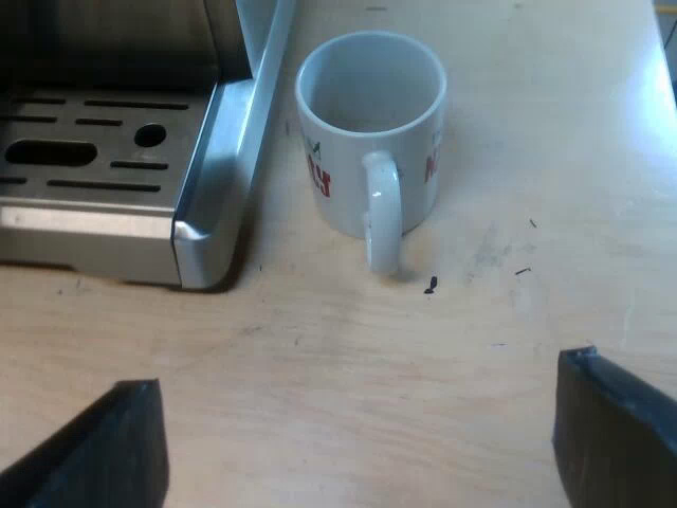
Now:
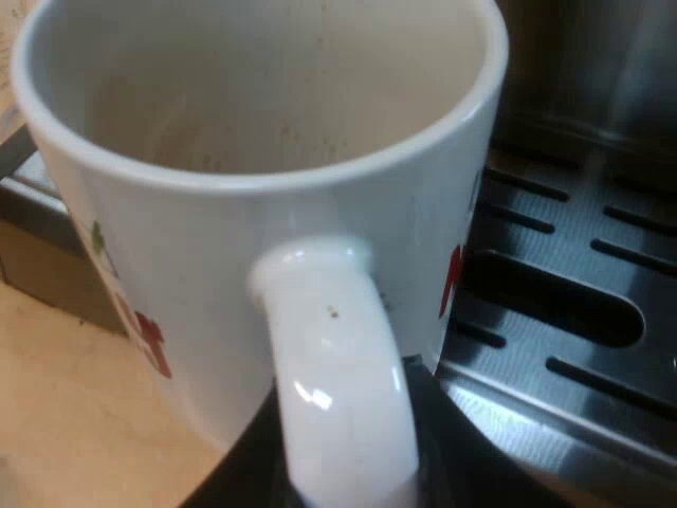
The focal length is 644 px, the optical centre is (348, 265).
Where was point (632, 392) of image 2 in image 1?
[92, 178]
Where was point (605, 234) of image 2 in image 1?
[86, 109]
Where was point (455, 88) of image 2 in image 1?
out of view
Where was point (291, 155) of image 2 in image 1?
out of view
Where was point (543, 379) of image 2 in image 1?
[49, 186]
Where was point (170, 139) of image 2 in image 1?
out of view
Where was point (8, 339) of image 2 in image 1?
out of view
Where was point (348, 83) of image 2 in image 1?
out of view
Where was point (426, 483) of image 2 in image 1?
on the gripper
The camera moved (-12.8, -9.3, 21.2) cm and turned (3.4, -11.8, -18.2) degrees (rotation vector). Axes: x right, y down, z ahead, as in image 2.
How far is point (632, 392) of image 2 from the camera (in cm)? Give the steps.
Same point in image 1: (92, 178)
Lens distortion: small
Without the rotation = (92, 178) rotated by (-3.4, 11.8, 18.2) degrees = (266, 169)
Parallax in x = 266 - 632 = -366 px
Pixels from centre = 266 - 348 = -82 px
Depth = (focal length * move right - pixels from centre * move ahead) / parallax = (644 * (-12.8) - (-82) * 21.2) / (-366) = (-8243.2 - (-1738.4)) / (-366) = -6504.8 / (-366) = 17.8 cm
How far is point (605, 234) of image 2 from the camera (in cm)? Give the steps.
Same point in image 1: (86, 109)
Lens distortion: small
Without the rotation = (86, 109) rotated by (-3.4, 11.8, 18.2) degrees = (282, 106)
Parallax in x = 282 - 605 = -323 px
Pixels from centre = 282 - 348 = -66 px
Depth = (focal length * move right - pixels from centre * move ahead) / parallax = (644 * (-12.8) - (-66) * 21.2) / (-323) = (-8243.2 - (-1399.2)) / (-323) = -6844 / (-323) = 21.2 cm
